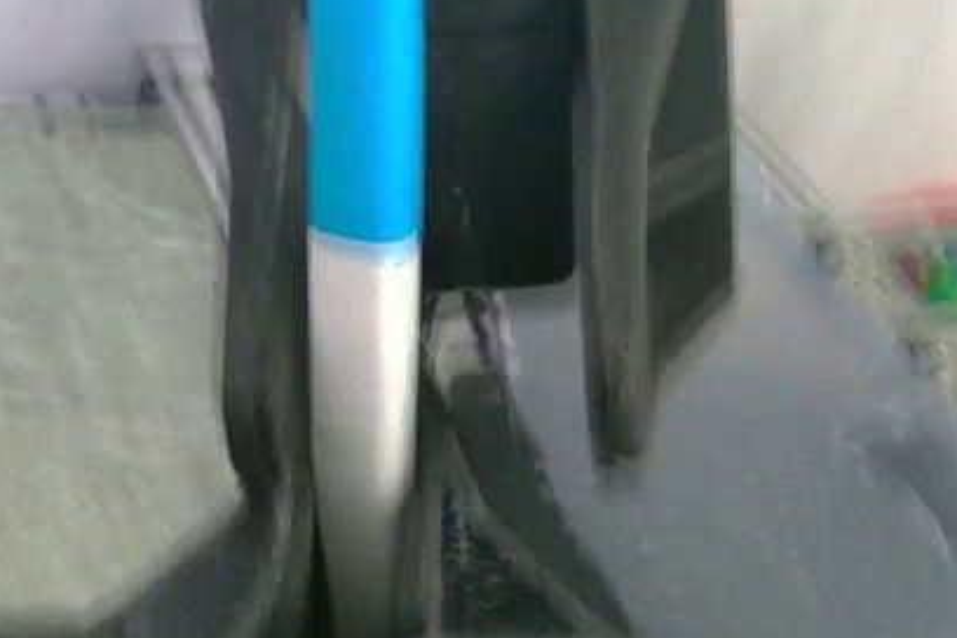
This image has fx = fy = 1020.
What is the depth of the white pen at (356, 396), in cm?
10.6
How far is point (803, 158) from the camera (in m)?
1.760
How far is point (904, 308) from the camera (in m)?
0.826
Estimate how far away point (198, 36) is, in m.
0.758
